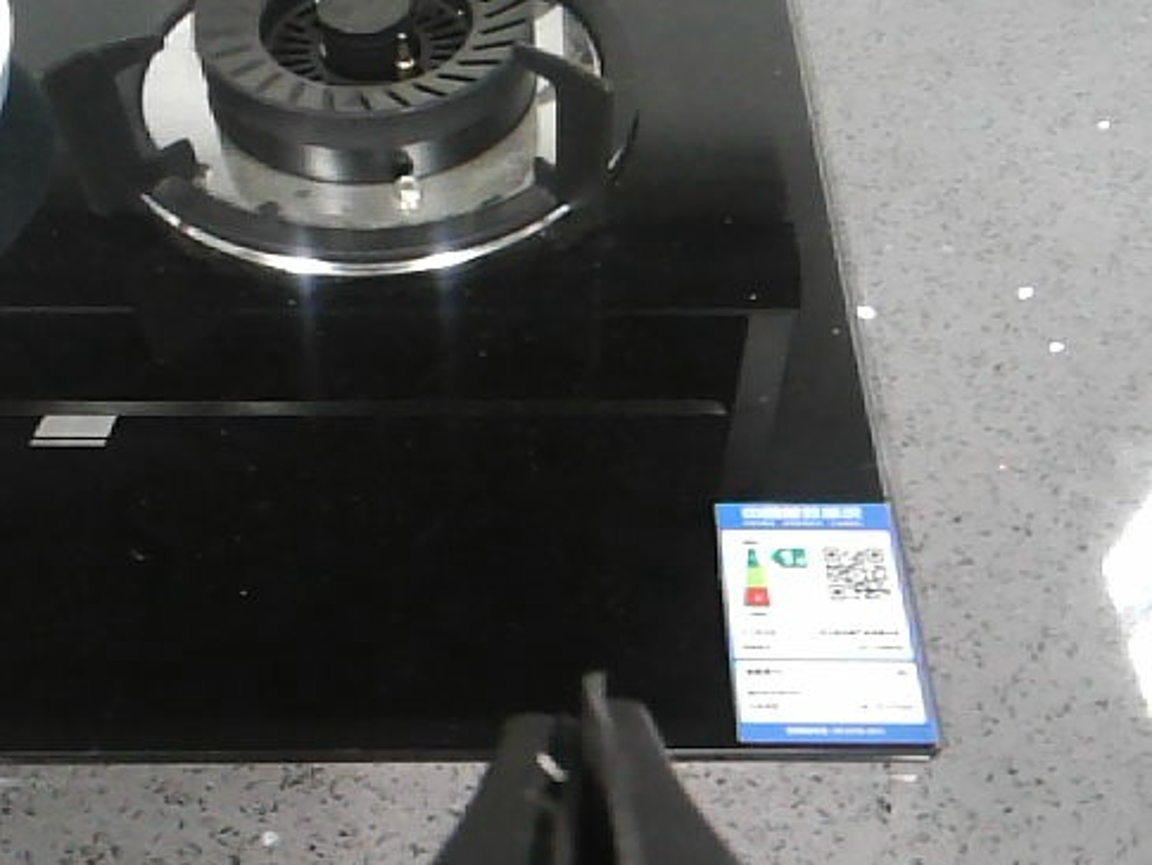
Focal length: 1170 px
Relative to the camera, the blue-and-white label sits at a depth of 11.3 inches.
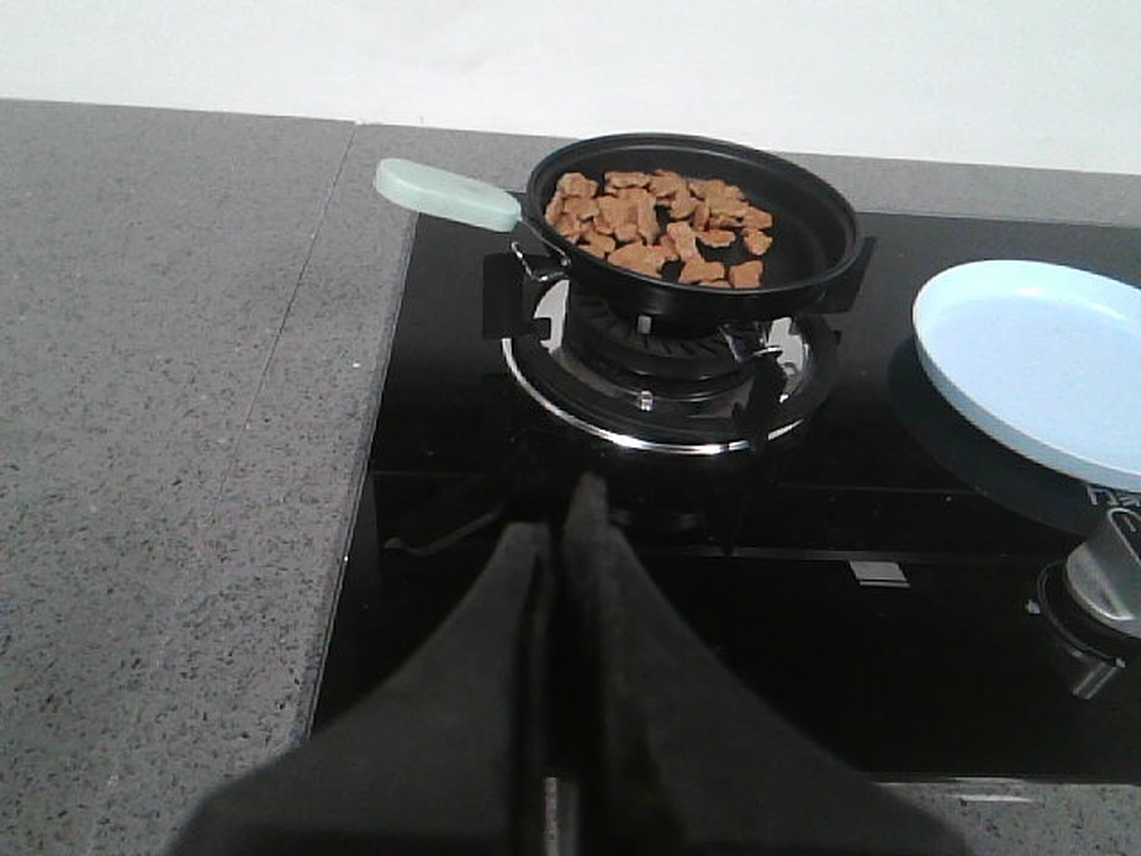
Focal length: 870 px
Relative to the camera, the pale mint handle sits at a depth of 14.2 inches.
